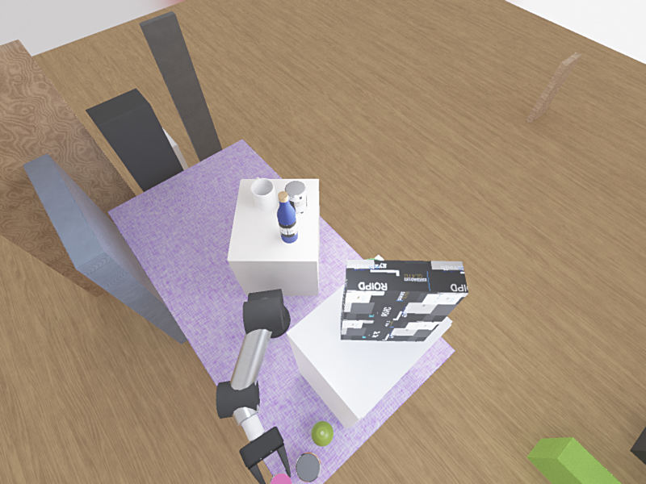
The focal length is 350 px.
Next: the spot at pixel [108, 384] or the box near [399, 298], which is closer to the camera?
the box near [399, 298]
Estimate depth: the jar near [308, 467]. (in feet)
about 3.3 feet
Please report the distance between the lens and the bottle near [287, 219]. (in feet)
about 3.5 feet
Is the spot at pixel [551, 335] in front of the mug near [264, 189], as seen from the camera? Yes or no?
no
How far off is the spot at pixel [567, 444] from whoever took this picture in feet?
about 5.1 feet
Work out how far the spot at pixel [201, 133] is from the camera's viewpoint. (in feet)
about 8.6 feet
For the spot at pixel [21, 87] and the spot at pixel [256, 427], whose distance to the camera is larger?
the spot at pixel [21, 87]
